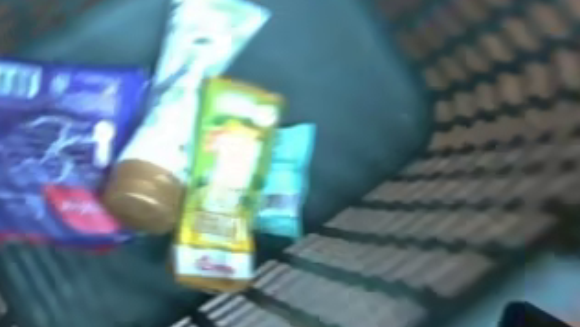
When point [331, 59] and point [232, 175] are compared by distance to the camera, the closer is point [232, 175].
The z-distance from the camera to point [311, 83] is 19.1 inches.
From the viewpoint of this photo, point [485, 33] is 17.2 inches away.
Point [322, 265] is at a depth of 14.3 inches.
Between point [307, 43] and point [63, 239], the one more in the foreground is point [63, 239].
